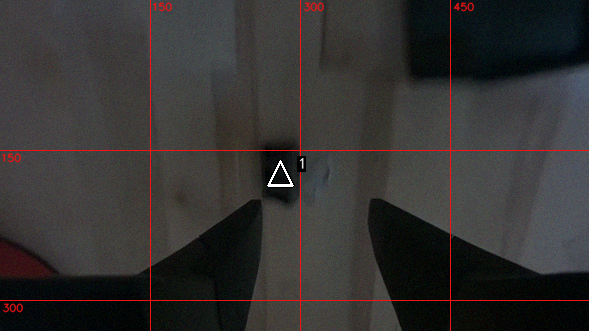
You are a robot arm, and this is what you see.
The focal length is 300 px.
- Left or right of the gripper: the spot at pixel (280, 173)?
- Left
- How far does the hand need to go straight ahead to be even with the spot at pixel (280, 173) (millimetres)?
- ~58 mm
